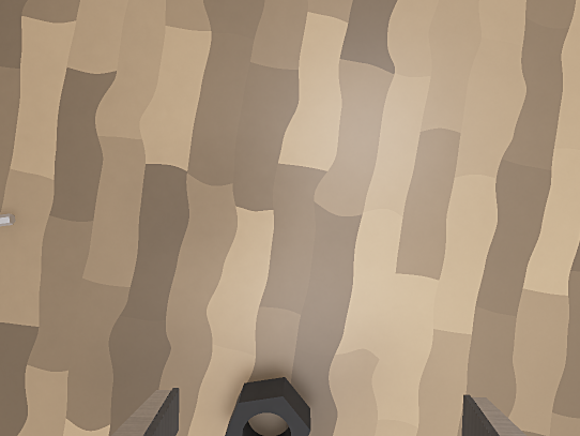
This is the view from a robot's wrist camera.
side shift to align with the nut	left: 0.023 meters
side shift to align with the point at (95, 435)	left: 0.119 meters
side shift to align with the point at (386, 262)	right: 0.038 meters
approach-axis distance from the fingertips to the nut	0.085 meters
